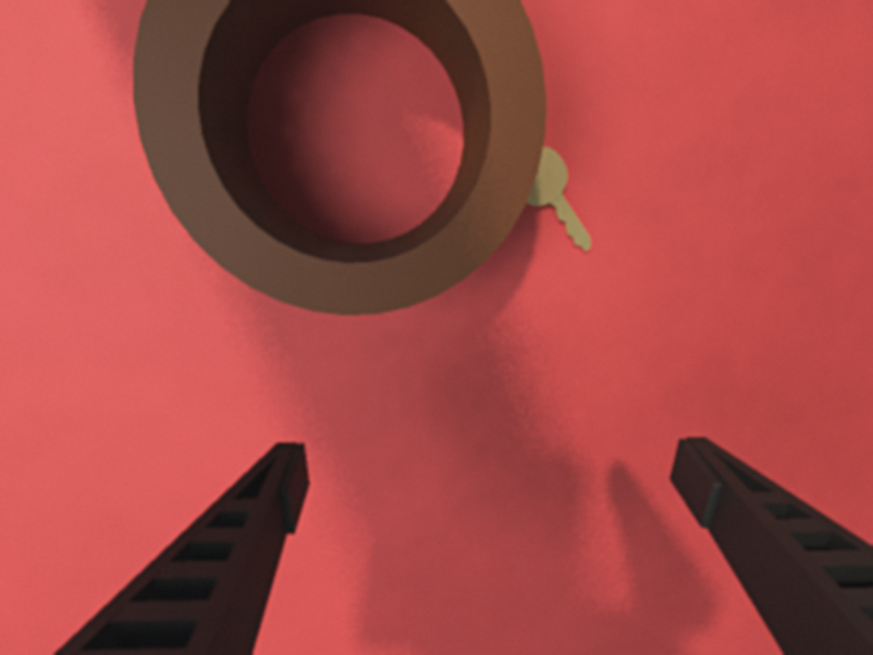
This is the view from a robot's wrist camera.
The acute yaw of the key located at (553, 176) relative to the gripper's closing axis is 52 degrees.
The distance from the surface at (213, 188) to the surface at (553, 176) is 0.117 m.
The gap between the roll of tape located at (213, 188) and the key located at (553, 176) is 0.004 m.
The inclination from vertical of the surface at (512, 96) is 90 degrees.
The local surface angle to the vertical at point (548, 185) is 90 degrees.
